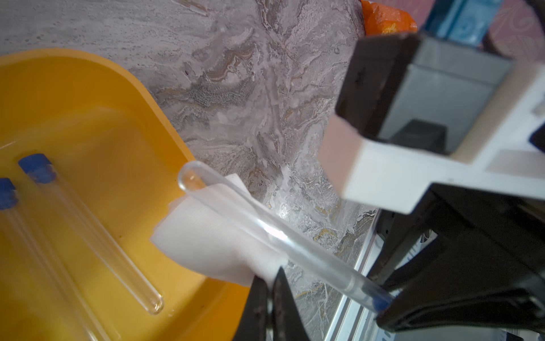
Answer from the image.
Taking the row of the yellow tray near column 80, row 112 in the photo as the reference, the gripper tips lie below it.
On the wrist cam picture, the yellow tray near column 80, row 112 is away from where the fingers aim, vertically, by 2.0 in up.
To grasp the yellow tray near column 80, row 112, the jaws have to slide left.
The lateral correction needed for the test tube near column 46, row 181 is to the left.
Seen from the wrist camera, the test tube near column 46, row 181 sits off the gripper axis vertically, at 0.3 in up.
